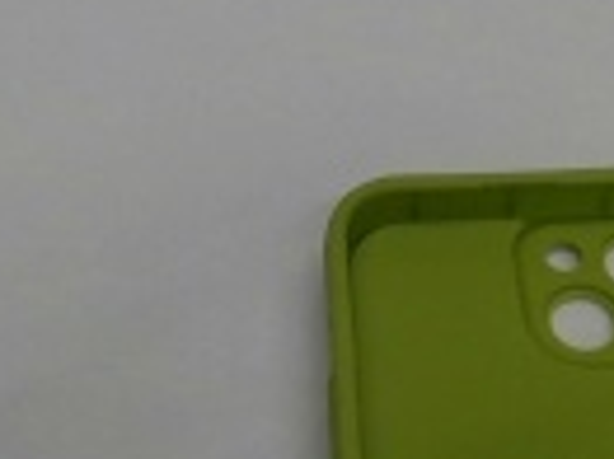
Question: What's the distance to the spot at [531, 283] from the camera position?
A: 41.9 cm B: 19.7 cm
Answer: B

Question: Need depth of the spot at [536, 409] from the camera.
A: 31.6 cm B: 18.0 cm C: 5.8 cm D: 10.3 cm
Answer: B

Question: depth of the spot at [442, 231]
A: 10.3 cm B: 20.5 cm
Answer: B

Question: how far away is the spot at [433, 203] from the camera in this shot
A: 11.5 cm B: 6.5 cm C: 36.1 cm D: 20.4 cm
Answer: D

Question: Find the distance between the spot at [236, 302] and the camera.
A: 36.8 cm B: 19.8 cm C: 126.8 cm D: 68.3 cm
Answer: B

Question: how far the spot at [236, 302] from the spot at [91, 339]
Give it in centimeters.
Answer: 2.8 cm

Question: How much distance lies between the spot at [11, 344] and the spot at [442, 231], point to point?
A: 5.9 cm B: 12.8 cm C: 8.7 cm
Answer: C

